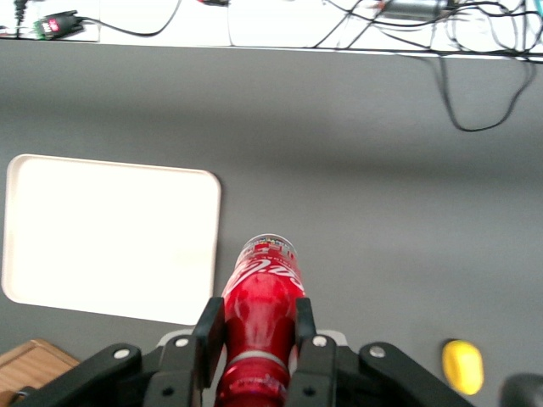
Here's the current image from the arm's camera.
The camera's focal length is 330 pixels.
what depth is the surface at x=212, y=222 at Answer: The surface at x=212, y=222 sits about 55.4 centimeters away.
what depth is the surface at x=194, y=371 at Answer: The surface at x=194, y=371 sits about 9.8 centimeters away.
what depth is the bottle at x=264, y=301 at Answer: The bottle at x=264, y=301 sits about 14.4 centimeters away.
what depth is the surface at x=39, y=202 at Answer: The surface at x=39, y=202 sits about 56.9 centimeters away.
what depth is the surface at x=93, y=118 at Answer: The surface at x=93, y=118 sits about 55.7 centimeters away.
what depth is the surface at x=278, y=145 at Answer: The surface at x=278, y=145 sits about 54.3 centimeters away.
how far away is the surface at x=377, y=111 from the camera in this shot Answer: Around 53.3 centimeters.
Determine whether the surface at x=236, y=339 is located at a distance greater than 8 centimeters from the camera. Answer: Yes.
